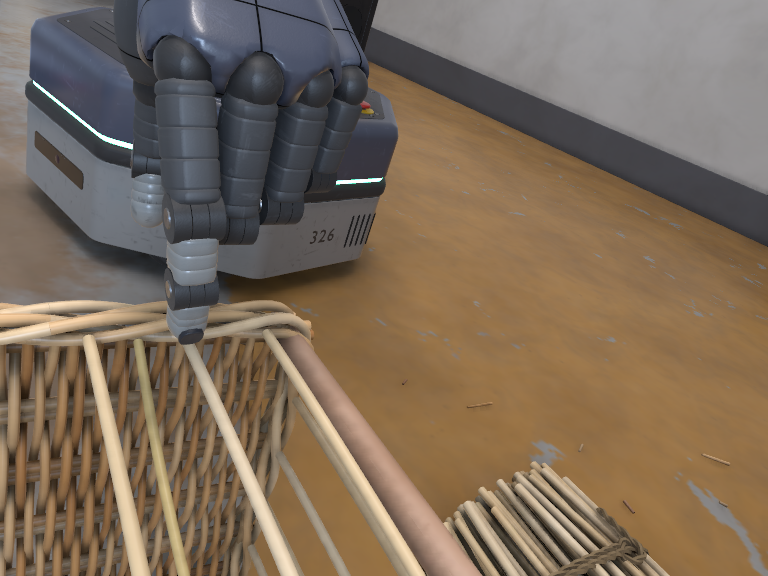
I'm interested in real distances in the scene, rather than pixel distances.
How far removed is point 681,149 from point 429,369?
6.408ft

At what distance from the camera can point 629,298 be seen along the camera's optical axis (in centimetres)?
125.6

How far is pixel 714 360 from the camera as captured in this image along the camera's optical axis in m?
1.109

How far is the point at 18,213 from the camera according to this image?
2.668 feet

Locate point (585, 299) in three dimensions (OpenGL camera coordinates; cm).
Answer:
(39.8, -2.3, -117.5)

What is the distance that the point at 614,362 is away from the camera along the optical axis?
975mm

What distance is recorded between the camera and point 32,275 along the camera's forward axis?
27.76 inches

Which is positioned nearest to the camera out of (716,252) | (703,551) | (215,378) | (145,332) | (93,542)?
(145,332)

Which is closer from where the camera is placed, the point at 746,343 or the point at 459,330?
the point at 459,330

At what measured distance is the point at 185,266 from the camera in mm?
186

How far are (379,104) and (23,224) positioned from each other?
530 millimetres

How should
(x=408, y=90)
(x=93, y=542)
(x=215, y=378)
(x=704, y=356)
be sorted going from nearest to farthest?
1. (x=215, y=378)
2. (x=93, y=542)
3. (x=704, y=356)
4. (x=408, y=90)

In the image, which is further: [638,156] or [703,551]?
[638,156]

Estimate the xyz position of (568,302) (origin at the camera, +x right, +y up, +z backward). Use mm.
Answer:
(352, -28, -1135)

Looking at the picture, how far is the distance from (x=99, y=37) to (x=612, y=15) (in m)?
2.184

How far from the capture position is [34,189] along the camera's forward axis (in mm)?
884

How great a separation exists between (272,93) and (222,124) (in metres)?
0.019

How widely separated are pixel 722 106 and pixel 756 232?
47.6cm

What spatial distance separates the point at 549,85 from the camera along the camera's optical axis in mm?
2570

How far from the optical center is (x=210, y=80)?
0.177 m

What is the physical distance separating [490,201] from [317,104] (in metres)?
1.414

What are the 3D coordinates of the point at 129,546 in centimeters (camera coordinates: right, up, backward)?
(-7.3, -7.4, -17.1)

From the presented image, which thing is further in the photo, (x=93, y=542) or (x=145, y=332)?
(x=93, y=542)
